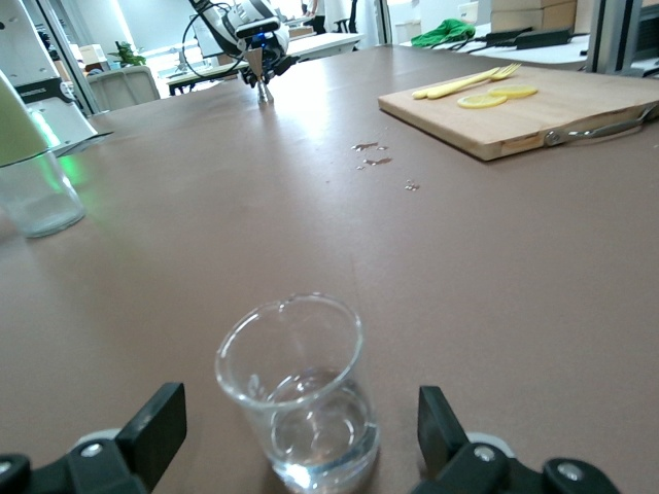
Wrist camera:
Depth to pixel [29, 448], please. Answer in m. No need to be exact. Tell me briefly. Depth: 0.19 m.
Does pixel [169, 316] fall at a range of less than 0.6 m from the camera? yes
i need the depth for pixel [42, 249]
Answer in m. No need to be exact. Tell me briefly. The camera is 0.41 m from pixel [42, 249].
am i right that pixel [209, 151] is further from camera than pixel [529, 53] no
